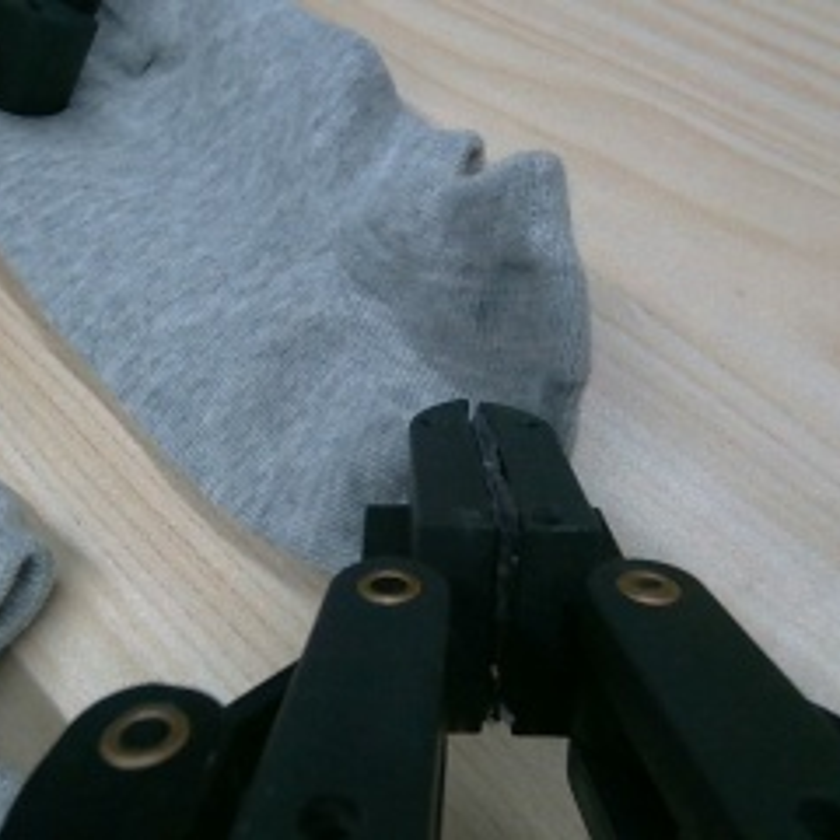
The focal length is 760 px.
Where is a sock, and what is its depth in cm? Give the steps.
Location: (302, 278)
Edges: (95, 368), (436, 129)
Size in pixels = sqrt((436 - 95)^2 + (368 - 129)^2) = 416 px
True size ≈ 7.0 cm
Depth = focal length * true size / size in pixels = 760 * 7.0 / 416 = 12.8 cm
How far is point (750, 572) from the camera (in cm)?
10.8
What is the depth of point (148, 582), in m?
0.11
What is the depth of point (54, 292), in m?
0.13
